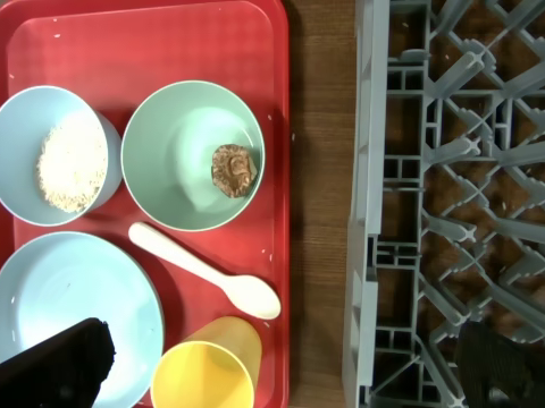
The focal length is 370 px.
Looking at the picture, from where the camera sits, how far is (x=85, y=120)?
0.345m

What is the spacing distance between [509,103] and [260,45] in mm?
207

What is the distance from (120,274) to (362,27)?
11.95 inches

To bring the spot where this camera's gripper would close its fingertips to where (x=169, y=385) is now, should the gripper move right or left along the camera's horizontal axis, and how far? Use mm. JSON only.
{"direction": "left", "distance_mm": 80}

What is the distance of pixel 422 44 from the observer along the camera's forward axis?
0.296 metres

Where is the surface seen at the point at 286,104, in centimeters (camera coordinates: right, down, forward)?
(1.2, -8.4, 31.0)

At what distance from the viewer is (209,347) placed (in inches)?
13.14

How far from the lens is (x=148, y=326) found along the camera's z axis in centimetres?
35.2

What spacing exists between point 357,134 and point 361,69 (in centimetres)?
4.8

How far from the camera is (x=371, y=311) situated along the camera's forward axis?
8.66 inches

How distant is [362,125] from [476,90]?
0.101m

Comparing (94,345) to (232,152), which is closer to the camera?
(94,345)

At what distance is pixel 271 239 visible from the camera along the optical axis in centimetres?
33.1

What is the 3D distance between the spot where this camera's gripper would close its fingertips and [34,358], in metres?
0.053

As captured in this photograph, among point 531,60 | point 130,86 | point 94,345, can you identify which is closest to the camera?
point 94,345

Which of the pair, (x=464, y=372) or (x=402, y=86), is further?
(x=402, y=86)

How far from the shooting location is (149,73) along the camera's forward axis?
34.5 cm

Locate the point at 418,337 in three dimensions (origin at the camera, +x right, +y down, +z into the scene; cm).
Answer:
(11.9, 10.9, 29.7)

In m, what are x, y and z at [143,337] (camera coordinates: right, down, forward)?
(-0.123, 0.127, 0.354)

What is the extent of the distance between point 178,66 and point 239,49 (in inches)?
2.30

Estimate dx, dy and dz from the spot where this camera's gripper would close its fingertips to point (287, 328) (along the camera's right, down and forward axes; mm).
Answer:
(11, 73, 224)

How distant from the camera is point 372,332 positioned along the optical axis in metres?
0.221

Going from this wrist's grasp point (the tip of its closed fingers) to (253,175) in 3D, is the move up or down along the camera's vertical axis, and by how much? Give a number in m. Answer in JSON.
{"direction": "up", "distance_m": 0.059}

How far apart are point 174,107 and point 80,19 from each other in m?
0.144

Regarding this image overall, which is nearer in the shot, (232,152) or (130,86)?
(232,152)

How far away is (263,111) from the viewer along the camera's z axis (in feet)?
1.071

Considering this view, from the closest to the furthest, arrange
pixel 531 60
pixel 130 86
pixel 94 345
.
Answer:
pixel 94 345 → pixel 531 60 → pixel 130 86
